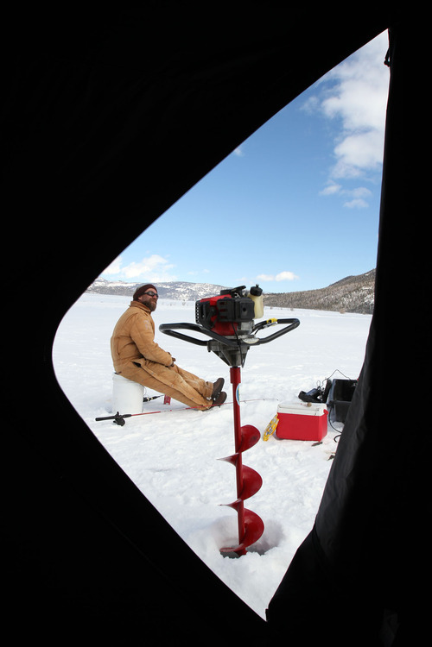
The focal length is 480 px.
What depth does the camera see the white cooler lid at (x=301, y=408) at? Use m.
Approximately 3.286 metres.
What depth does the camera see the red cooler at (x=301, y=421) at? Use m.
Approximately 3.275 metres.
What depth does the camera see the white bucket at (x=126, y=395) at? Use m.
Approximately 3.985 metres.
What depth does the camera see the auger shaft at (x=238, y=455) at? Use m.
Approximately 2.175 metres.
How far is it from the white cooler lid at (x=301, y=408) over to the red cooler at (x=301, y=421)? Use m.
~0.088 metres
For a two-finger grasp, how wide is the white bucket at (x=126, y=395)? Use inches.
11.2 inches
